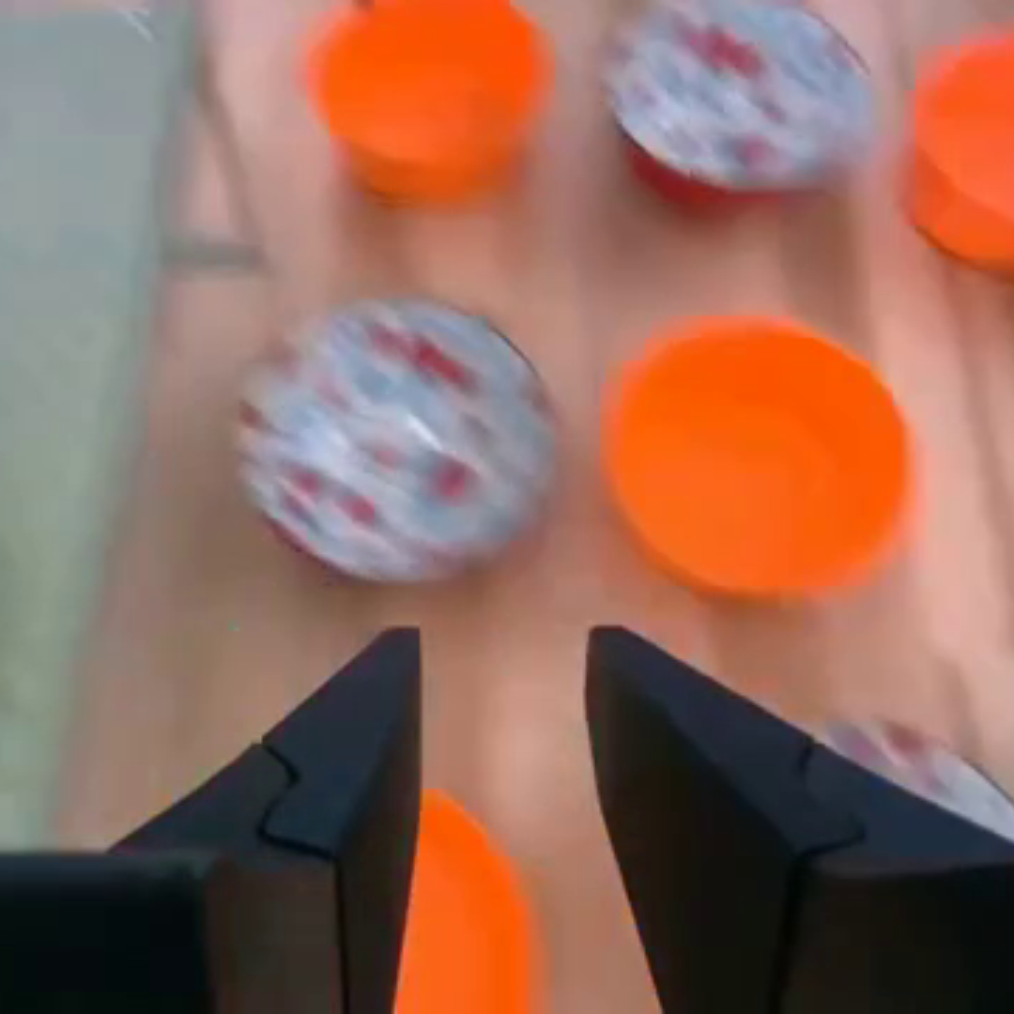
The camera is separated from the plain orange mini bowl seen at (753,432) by 39.8 centimeters.
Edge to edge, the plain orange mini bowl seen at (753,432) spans 12.0 centimeters.
